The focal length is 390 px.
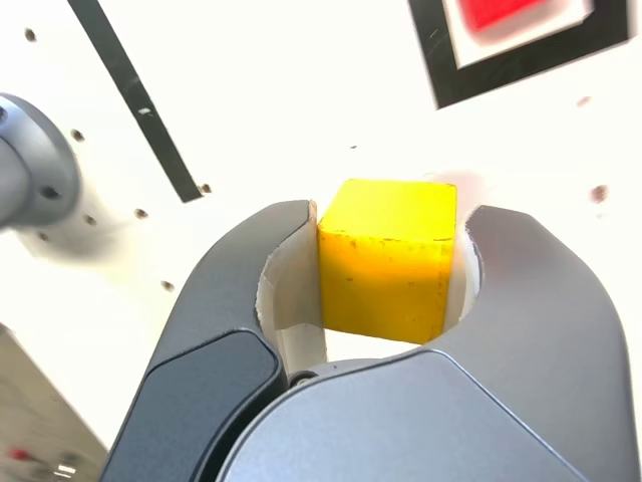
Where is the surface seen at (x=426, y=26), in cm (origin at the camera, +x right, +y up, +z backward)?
(5.8, 11.5, -20.8)

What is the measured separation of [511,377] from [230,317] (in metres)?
0.050

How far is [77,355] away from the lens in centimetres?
40.8

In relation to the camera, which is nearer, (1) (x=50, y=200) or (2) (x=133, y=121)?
(2) (x=133, y=121)

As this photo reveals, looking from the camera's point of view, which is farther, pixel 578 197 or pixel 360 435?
pixel 578 197

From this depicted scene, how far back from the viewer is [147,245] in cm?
31.9

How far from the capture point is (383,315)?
0.374 ft

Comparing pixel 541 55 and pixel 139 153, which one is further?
pixel 139 153

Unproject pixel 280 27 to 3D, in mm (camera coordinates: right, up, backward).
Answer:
(-22, 123, -224)

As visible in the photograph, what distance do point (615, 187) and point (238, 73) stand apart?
0.765ft

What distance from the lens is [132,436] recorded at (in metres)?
0.059

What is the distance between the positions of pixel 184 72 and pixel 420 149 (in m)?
0.157

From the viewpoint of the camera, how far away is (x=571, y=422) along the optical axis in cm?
5.1

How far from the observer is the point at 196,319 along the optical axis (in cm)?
7.7

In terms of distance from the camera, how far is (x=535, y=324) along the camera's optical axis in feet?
0.214

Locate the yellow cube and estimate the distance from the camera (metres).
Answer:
(386, 286), 0.109 metres

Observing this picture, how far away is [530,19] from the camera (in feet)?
0.647

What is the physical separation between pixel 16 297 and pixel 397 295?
1.396 feet
